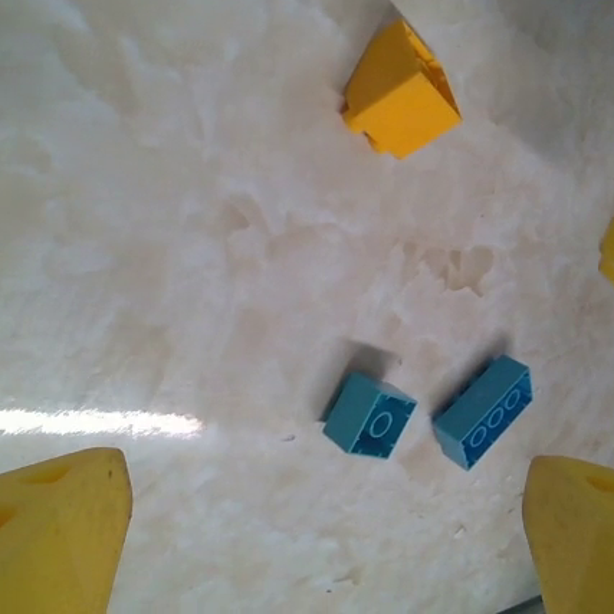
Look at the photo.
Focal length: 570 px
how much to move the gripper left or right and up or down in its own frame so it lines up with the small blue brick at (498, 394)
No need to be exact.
0.10 m right, 0.13 m down.
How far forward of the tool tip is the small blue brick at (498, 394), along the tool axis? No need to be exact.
~0.19 m.
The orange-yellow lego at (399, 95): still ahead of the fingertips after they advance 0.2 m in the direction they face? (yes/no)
No.
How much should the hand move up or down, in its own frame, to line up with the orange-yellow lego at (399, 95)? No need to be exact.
0.04 m up.
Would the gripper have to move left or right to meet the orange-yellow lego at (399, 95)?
Right.
